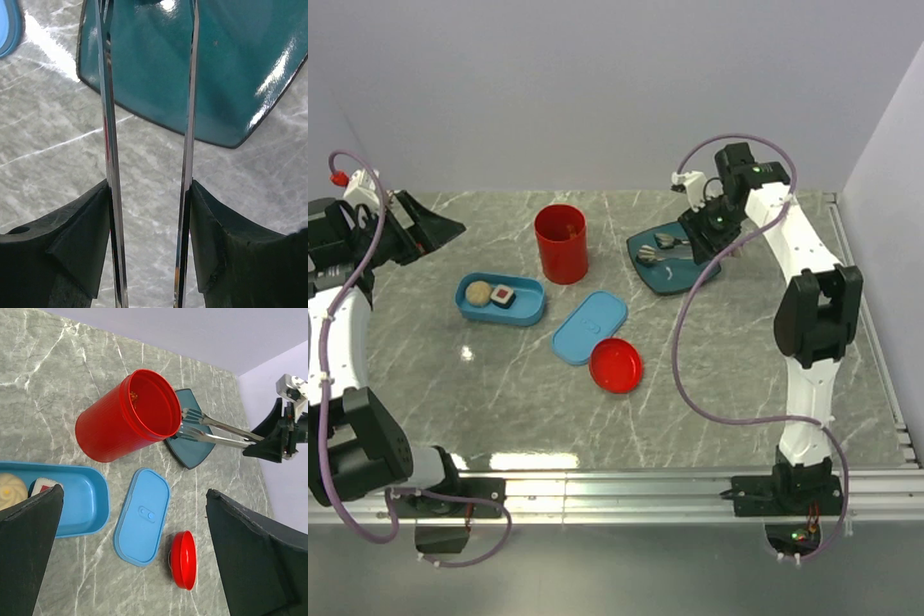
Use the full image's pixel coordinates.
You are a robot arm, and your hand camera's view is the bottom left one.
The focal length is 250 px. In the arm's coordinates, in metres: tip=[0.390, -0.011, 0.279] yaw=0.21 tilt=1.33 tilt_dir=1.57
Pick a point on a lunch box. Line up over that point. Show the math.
Lunch box: at (86, 500)
Where the gripper would land: (15, 530)
Offset right in the picture ~ 0.100 m
Offset up in the picture ~ 0.056 m
Picture right, in the arm's axes = (cos(yaw), sin(yaw)) = (cos(0.21), sin(0.21)) = (0.978, 0.208)
Picture up, in the arm's axes = (-sin(yaw), cos(yaw)) = (-0.208, 0.978)
Move = offset right * picture right + offset up * picture up = 0.100 * (0.978, 0.208) + 0.056 * (-0.208, 0.978) = (0.086, 0.076) m
Target = tip + move = (0.390, -0.011) + (0.086, 0.076) = (0.476, 0.065) m
Length of the move = sqrt(0.086**2 + 0.076**2) = 0.115 m
Already lined up (within 0.02 m)? 0.115 >= 0.02, so no
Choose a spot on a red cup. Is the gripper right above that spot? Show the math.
Red cup: at (126, 417)
Where the gripper would land: (15, 530)
Offset right in the picture ~ 0.081 m
Offset up in the picture ~ 0.145 m
Picture right, in the arm's axes = (cos(yaw), sin(yaw)) = (cos(0.21), sin(0.21)) = (0.978, 0.208)
Picture up, in the arm's axes = (-sin(yaw), cos(yaw)) = (-0.208, 0.978)
Move = offset right * picture right + offset up * picture up = 0.081 * (0.978, 0.208) + 0.145 * (-0.208, 0.978) = (0.049, 0.159) m
Target = tip + move = (0.390, -0.011) + (0.049, 0.159) = (0.439, 0.148) m
Length of the move = sqrt(0.049**2 + 0.159**2) = 0.166 m
Lined up (within 0.02 m)? 0.166 >= 0.02, so no
